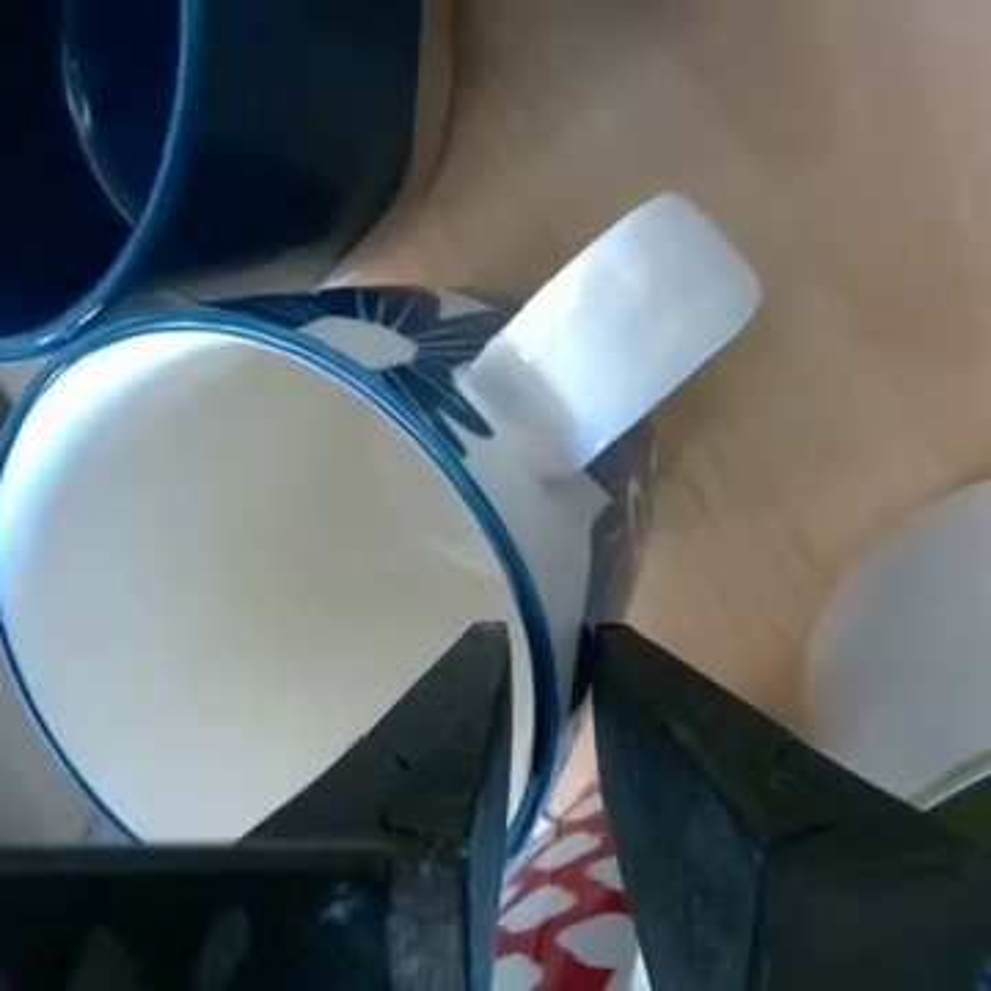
Q: pointing at the white handle near (620, 312): required horizontal and vertical move
Answer in centimetres. Use a full sentence.
A: You point straight at the white handle near (620, 312) after moving 0.7cm to the right and 4.1cm up.
Q: Along the direction of approach, how far does the white handle near (620, 312) lie ahead of the tips? Answer in centimetres. Use a full sentence.
A: Looking down the gripper's axis, the fingertips are behind the white handle near (620, 312) by 0.5cm.
